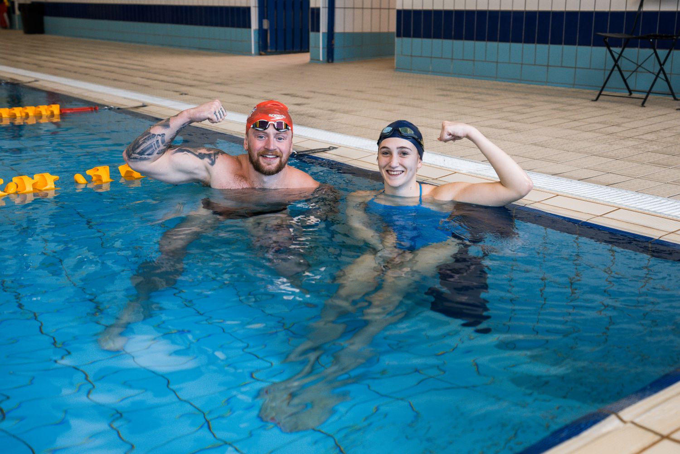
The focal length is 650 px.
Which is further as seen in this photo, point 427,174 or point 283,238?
point 427,174

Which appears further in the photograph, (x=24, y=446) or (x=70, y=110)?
(x=70, y=110)

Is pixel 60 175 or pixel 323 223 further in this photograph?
pixel 60 175

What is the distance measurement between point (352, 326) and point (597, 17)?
7703mm

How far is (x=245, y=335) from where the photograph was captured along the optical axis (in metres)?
2.53

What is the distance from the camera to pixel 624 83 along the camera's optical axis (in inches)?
338

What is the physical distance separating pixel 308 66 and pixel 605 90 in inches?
244

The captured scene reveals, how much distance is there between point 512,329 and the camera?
2523mm

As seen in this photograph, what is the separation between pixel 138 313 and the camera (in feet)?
8.78

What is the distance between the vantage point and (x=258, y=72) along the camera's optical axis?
11844 millimetres

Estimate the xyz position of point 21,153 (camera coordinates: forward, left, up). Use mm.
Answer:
(5590, 2723, 629)

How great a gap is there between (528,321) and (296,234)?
1383mm

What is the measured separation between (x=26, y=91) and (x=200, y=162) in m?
6.84

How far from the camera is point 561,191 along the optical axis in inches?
162

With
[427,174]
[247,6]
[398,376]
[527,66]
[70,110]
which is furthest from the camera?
[247,6]

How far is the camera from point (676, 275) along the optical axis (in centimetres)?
292

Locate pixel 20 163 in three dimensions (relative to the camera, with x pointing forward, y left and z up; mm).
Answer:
(5191, 2532, 501)

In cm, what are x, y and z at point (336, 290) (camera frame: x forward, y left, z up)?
(283, 2, -27)

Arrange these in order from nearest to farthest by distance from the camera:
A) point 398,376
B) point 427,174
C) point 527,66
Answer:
1. point 398,376
2. point 427,174
3. point 527,66

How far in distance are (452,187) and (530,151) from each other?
1.92m

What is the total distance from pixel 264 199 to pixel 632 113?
16.3 ft

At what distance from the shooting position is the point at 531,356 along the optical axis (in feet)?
7.63

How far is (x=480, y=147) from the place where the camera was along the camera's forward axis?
3230 millimetres
